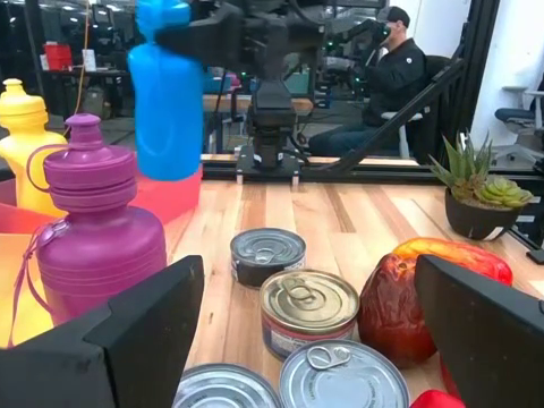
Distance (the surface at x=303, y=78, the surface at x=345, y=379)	1.84 meters
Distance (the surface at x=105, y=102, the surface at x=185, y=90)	4.19 meters
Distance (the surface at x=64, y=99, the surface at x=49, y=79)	0.23 meters
